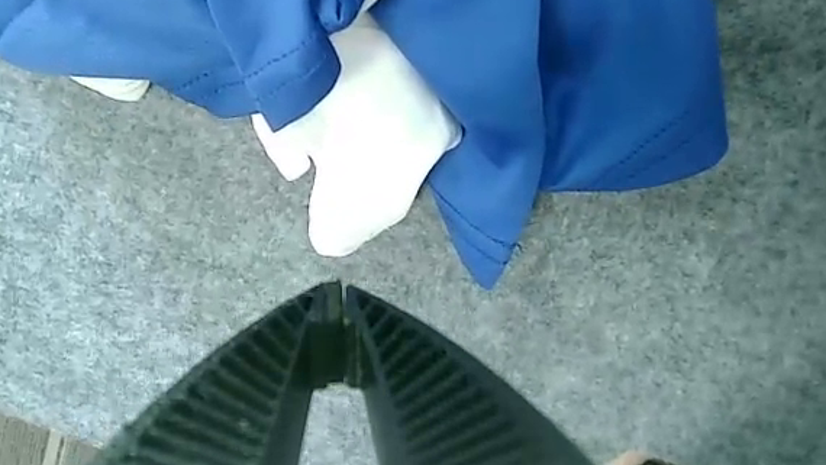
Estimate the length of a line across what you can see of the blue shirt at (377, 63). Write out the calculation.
True size ≈ 19.9 cm
Endpoints: (12, 63), (719, 63)
Apparent size = 719 − 12 = 707 px
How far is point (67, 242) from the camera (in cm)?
27.3
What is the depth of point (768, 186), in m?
0.226
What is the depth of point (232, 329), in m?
0.268
